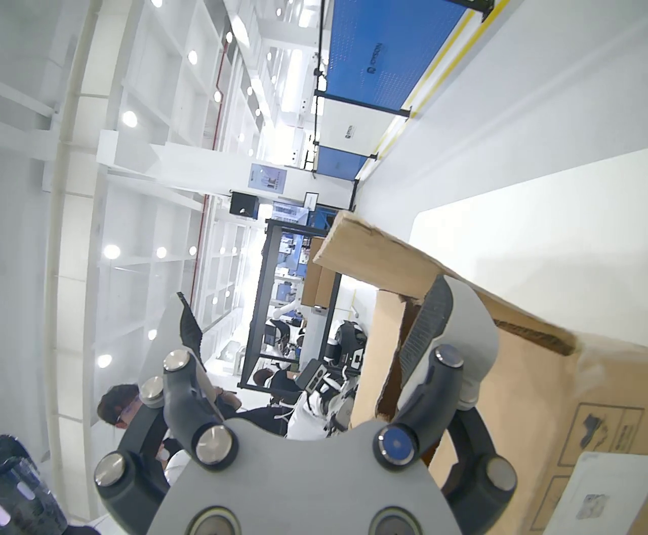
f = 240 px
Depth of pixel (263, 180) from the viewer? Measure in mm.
3993 mm
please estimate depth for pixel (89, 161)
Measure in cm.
293.6 cm
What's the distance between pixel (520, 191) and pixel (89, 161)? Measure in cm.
428.1 cm
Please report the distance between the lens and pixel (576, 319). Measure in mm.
237 mm
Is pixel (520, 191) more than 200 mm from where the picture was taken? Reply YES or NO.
YES
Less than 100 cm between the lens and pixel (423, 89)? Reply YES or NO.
NO
